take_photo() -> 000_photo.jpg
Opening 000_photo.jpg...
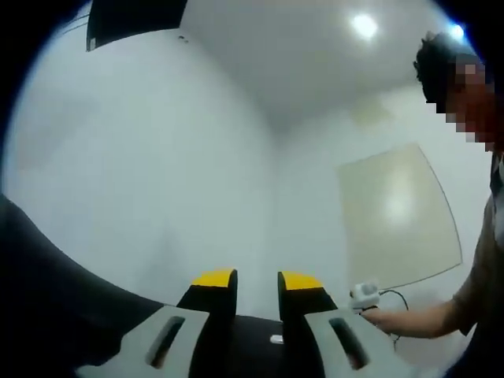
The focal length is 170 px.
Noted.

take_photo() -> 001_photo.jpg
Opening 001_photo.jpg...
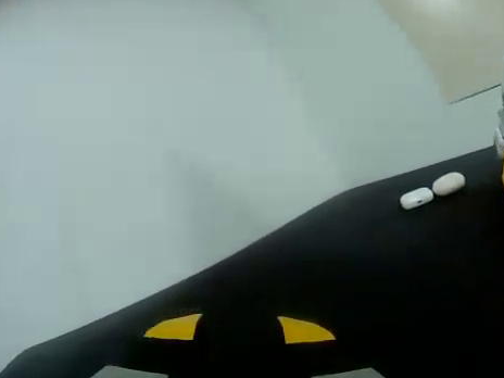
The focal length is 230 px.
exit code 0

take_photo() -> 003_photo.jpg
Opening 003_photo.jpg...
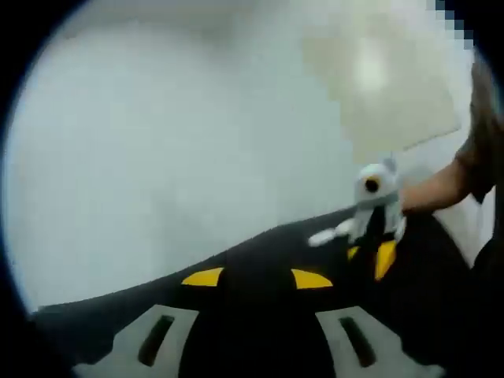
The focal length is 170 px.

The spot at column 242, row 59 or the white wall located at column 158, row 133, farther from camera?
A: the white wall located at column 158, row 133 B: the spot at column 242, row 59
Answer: B
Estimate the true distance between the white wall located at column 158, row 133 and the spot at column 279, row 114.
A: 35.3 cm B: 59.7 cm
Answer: B
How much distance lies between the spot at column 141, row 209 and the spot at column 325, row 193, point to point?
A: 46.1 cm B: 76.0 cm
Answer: B
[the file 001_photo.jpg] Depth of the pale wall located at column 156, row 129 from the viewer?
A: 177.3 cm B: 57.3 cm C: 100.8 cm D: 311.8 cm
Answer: B
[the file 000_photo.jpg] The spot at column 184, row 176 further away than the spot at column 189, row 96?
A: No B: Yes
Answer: A
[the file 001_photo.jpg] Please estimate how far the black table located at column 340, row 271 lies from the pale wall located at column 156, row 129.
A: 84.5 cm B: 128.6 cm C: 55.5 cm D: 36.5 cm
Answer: C
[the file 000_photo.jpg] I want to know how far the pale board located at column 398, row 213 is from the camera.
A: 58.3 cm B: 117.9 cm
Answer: A
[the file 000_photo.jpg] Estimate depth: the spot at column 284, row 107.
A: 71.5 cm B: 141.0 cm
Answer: B
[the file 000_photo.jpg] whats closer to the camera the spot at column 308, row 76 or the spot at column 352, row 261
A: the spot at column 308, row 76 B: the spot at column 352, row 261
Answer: B
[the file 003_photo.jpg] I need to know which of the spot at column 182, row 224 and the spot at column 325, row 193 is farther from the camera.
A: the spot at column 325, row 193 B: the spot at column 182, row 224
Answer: A
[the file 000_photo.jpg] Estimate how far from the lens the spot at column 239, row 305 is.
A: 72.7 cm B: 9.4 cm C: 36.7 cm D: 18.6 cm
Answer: A
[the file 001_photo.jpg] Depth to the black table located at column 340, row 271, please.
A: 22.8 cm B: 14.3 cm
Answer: A
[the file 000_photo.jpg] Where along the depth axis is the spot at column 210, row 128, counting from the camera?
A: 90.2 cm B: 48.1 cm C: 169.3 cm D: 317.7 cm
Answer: A
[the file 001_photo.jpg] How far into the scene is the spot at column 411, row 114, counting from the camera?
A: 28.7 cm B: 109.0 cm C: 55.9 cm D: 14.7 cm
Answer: C
